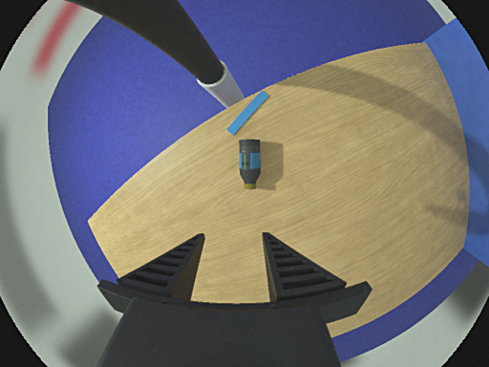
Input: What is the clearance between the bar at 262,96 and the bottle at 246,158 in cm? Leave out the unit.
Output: 2.9
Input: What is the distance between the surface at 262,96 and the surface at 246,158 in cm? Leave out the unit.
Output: 17.0
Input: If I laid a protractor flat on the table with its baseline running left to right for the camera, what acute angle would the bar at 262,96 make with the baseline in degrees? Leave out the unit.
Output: 48
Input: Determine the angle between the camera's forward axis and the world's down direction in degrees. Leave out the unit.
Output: 14
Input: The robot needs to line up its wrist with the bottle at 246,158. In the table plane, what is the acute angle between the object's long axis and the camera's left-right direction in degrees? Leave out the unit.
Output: 89
